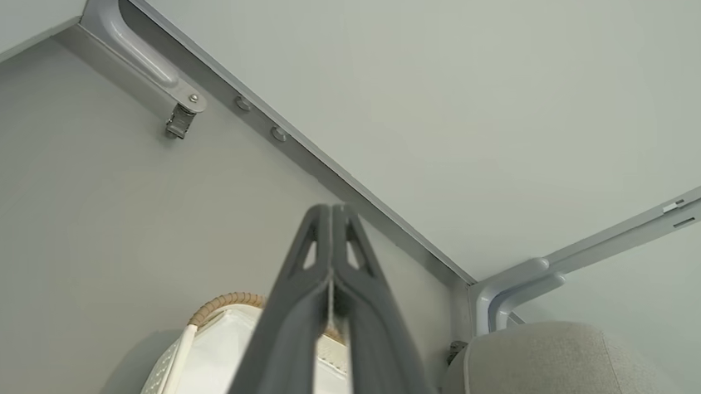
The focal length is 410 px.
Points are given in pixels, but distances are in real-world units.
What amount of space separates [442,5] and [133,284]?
565 mm

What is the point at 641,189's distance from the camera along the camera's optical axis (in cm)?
74.3

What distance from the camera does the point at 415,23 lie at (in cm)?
60.9

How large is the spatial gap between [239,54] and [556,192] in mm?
619

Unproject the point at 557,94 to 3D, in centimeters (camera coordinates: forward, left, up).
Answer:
(65.1, -32.2, 16.0)

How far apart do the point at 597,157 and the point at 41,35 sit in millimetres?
854

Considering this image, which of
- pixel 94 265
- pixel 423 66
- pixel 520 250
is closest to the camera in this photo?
pixel 94 265

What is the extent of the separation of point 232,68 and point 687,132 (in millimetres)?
746

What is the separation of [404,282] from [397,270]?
30mm

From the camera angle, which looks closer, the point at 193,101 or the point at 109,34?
the point at 109,34

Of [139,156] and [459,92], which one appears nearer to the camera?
[139,156]

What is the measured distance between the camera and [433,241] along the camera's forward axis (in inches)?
35.33

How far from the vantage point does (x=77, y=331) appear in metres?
0.419

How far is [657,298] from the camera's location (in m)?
0.913

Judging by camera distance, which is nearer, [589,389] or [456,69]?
[589,389]

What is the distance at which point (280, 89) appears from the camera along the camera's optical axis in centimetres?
71.0

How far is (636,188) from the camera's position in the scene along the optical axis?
74.2 cm

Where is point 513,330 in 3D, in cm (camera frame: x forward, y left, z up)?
(70.1, -27.4, -22.5)

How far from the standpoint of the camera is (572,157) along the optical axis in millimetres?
719

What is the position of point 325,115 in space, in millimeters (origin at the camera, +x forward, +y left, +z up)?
(731, 43, 147)

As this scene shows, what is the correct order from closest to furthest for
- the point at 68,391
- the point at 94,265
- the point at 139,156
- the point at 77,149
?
the point at 68,391, the point at 94,265, the point at 77,149, the point at 139,156

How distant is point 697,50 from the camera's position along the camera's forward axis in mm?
580

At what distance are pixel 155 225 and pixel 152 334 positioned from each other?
15.2 cm
